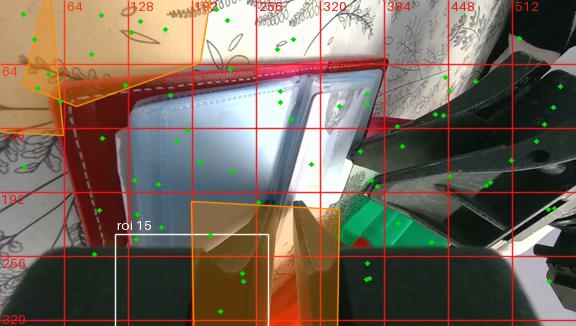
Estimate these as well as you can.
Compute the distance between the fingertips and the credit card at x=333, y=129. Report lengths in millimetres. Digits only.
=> 45
